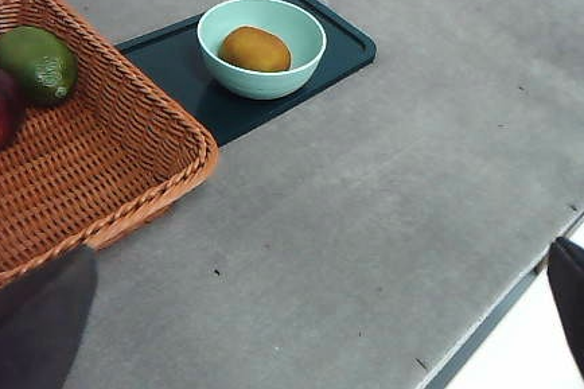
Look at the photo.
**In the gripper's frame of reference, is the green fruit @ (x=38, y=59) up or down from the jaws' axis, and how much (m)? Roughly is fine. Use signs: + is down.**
0.06

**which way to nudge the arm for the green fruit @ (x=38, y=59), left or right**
left

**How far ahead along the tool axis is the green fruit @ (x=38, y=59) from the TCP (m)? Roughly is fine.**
0.37

